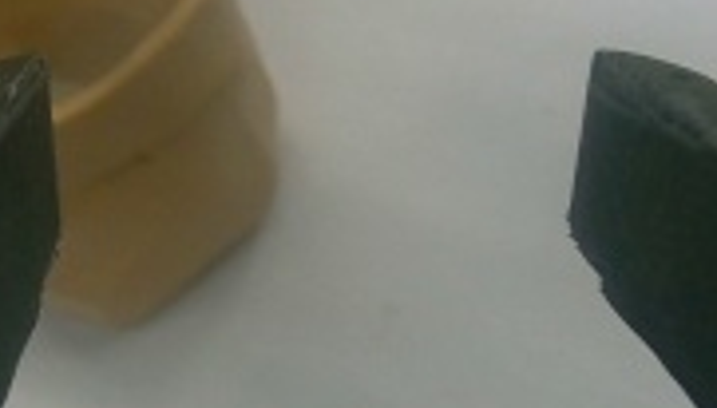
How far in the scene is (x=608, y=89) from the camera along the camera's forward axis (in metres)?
0.096

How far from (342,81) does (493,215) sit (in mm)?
51

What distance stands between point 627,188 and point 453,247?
0.099 meters

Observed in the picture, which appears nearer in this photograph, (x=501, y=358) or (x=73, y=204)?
(x=73, y=204)

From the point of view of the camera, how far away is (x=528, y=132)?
20.5 cm

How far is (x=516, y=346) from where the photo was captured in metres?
0.181

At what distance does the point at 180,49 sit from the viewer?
126mm

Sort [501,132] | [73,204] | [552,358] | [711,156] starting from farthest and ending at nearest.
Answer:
[501,132], [552,358], [73,204], [711,156]

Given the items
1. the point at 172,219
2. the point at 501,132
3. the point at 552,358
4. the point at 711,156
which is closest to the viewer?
the point at 711,156

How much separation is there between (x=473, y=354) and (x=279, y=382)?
4.0cm

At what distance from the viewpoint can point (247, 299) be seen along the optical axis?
18.9 cm

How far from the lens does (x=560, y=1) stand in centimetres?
22.2

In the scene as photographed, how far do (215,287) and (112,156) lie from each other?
65 millimetres

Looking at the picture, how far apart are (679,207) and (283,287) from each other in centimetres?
11.4

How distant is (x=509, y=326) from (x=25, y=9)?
4.91 inches

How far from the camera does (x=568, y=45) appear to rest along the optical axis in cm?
21.6

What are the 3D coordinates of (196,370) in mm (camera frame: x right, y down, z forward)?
(-34, 35, 182)

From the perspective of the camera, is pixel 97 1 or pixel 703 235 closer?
pixel 703 235

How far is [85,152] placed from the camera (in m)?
0.127

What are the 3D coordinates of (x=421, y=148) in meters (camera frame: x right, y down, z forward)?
(0.014, -0.013, 0.204)

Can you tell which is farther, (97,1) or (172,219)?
(97,1)

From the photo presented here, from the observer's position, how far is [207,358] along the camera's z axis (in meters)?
0.183

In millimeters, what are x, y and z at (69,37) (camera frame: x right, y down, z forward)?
(-68, -39, 193)
